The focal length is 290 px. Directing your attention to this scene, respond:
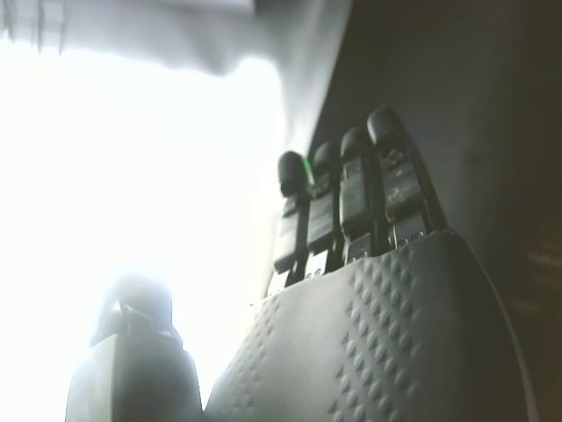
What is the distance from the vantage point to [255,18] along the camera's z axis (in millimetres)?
369

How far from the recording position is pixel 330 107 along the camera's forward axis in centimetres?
40.7

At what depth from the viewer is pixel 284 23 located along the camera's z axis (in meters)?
0.371
